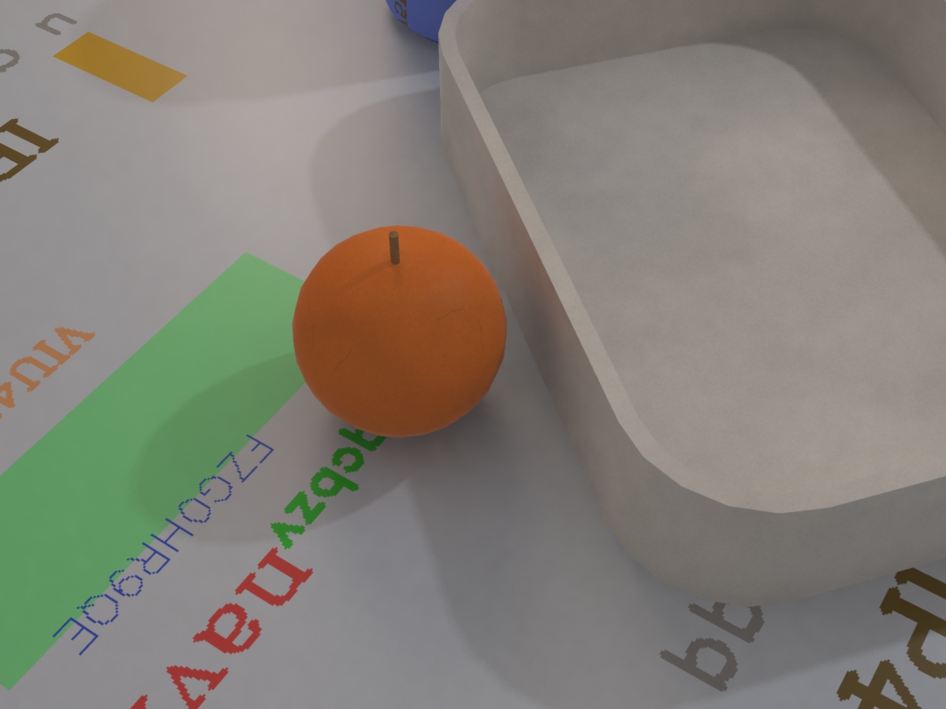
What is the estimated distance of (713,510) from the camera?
1.011 ft

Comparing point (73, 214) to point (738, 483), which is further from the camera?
point (73, 214)

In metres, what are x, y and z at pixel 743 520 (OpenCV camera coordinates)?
(0.066, 0.040, 0.307)

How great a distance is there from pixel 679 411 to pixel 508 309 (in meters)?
0.067

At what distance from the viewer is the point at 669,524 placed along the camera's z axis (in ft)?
1.056

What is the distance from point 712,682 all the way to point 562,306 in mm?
107

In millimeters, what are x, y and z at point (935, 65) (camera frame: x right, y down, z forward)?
(167, -105, 456)

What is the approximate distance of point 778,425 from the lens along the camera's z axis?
0.373 metres

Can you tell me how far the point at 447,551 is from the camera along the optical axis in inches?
13.71

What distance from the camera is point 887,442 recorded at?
0.369 metres

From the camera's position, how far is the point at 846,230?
1.401ft

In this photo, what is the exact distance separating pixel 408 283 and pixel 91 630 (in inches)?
4.89

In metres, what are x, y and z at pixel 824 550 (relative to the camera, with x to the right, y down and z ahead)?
(0.089, 0.050, 0.320)

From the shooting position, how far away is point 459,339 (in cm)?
33.8

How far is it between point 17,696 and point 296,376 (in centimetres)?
12.2

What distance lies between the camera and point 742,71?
48.5 cm

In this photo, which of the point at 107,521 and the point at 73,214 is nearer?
the point at 107,521

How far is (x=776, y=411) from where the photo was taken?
0.376 metres

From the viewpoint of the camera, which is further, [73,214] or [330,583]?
[73,214]

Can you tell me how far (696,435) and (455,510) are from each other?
0.246 feet

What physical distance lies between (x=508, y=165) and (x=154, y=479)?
0.141 m

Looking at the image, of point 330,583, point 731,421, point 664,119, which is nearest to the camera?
point 330,583

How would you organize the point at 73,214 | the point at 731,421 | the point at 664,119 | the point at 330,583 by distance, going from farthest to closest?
1. the point at 664,119
2. the point at 73,214
3. the point at 731,421
4. the point at 330,583
